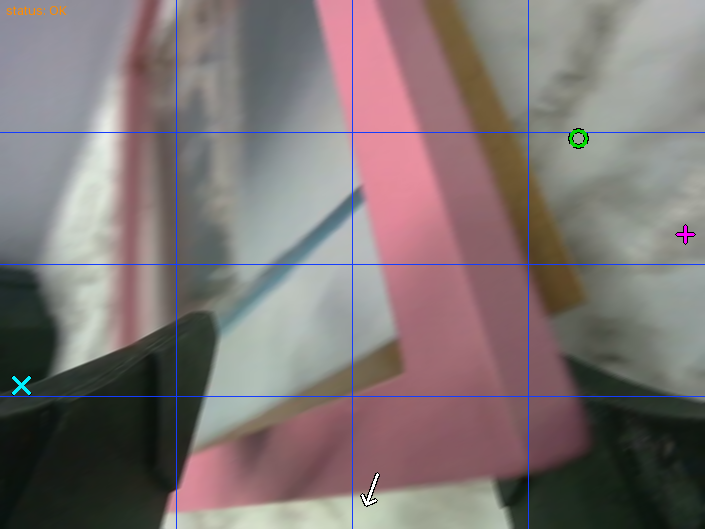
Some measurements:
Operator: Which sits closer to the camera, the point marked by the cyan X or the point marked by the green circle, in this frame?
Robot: The point marked by the green circle.
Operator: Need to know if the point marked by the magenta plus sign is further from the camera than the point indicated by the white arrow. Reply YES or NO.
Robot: NO.
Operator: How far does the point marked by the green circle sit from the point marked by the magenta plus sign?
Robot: About 55 millimeters.
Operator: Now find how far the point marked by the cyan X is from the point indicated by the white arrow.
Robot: About 496 millimeters.
